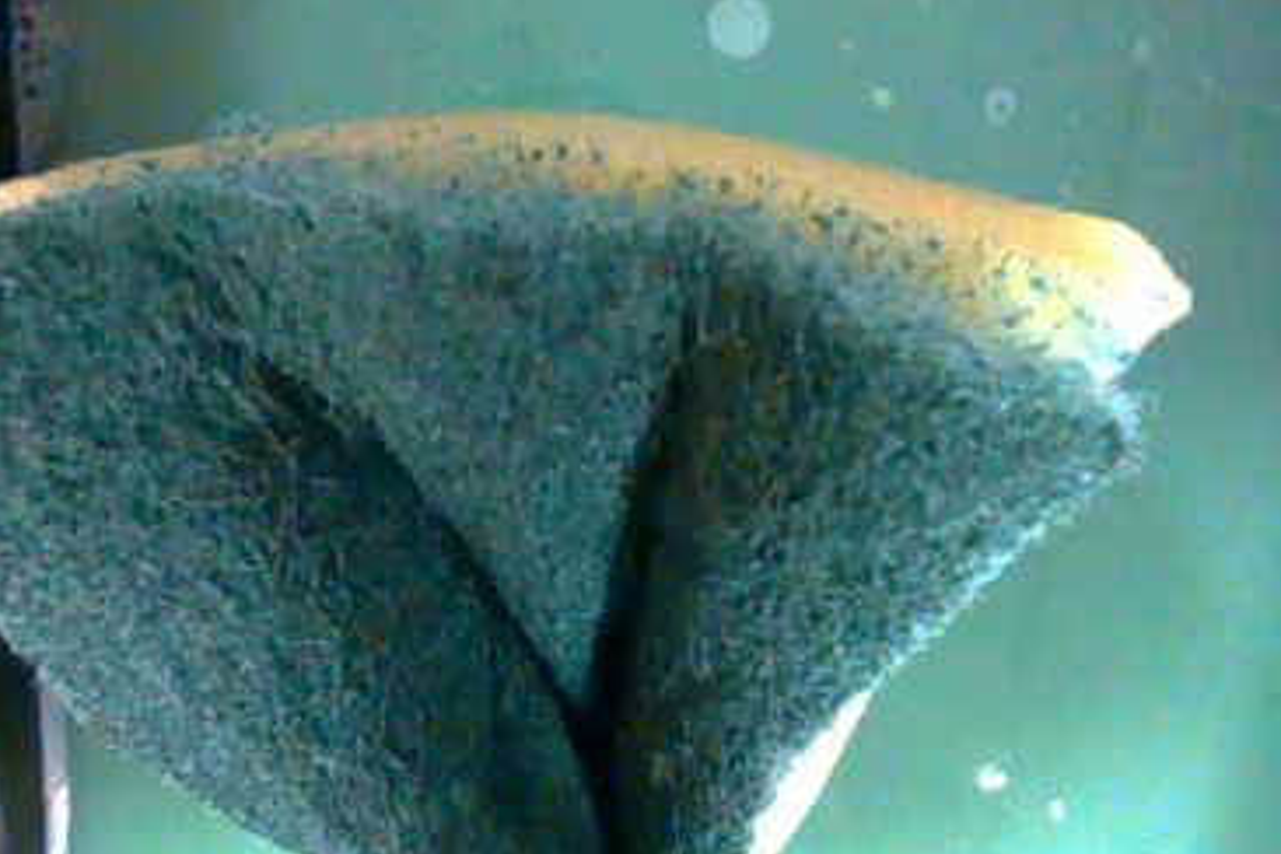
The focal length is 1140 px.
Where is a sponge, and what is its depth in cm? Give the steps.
Location: (495, 439)
Opposite edges: (169, 154), (865, 690)
Size in pixels = √((865 − 169)² + (690 − 154)²) = 878 px
Actual size ≈ 5.1 cm
Distance from the camera = focal length × actual size / size in pixels = 1140 × 5.1 / 878 = 6.6 cm
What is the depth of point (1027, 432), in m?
0.061
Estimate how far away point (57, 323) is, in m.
0.065
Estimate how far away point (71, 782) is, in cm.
14.0
